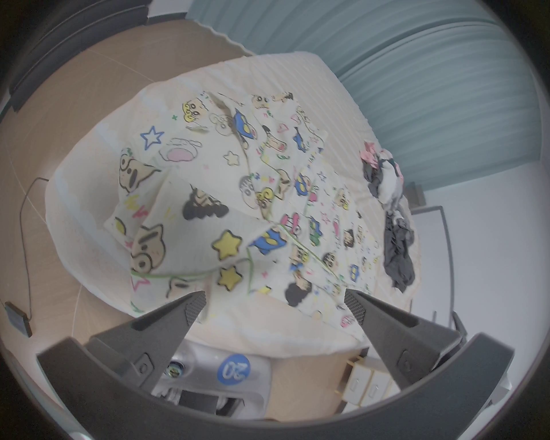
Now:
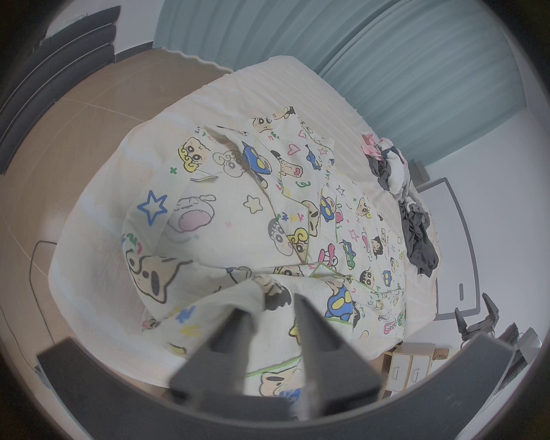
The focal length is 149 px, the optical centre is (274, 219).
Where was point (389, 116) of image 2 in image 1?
[398, 134]
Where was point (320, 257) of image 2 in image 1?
[283, 220]
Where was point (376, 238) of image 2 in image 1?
[350, 231]
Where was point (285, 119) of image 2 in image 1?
[283, 102]
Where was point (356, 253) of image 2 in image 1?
[323, 234]
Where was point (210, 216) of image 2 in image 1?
[193, 156]
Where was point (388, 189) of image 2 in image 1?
[376, 196]
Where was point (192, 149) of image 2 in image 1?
[193, 107]
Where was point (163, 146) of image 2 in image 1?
[172, 100]
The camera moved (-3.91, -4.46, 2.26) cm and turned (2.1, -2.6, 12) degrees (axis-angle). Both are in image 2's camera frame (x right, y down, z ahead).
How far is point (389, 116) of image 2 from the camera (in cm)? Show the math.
In image 1: (398, 134)
Lens distortion: too large to triangulate
Estimated depth ≈ 103.9 cm
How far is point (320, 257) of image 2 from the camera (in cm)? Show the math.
In image 1: (283, 220)
Lens distortion: small
Corrected for the turn = (283, 220) rotated by (-2.1, 2.6, -12) degrees = (290, 223)
Disparity in y = 223 − 257 = -34 px
Pixels from centre = 223 − 219 = 4 px
Depth = (focal length × move down − pixels from centre × move ahead) ÷ disparity = (149 × (-4.46) − 4 × 2.26) ÷ (-34) = (-664.54 − 9.04) ÷ (-34) = -673.58 ÷ (-34) = 19.8 cm
